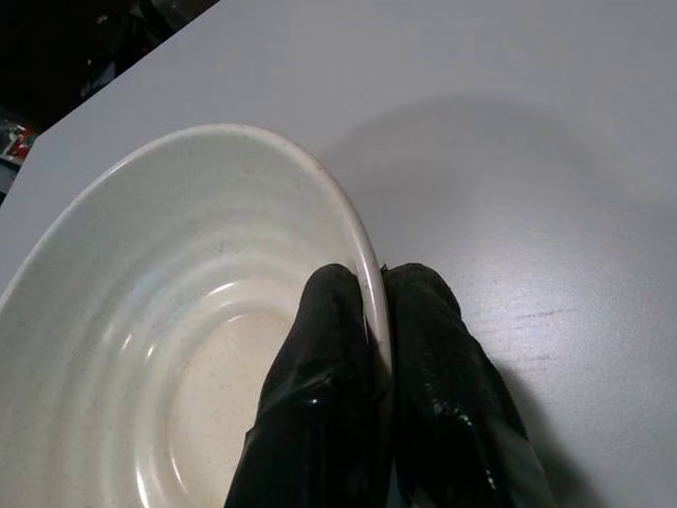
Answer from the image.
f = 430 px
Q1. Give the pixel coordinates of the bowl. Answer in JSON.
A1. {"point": [160, 319]}

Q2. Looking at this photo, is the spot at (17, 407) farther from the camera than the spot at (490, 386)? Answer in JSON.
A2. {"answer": true}

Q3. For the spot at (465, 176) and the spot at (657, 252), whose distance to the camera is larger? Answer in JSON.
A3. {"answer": "spot at (465, 176)"}

